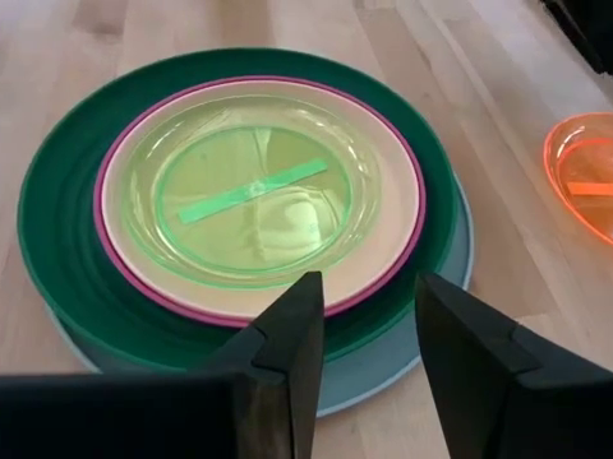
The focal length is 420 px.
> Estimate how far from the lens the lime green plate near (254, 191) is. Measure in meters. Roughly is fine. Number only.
0.26
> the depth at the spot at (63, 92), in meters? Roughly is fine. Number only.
0.34
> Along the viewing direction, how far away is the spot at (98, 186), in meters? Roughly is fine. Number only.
0.24
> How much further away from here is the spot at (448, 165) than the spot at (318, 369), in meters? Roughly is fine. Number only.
0.16
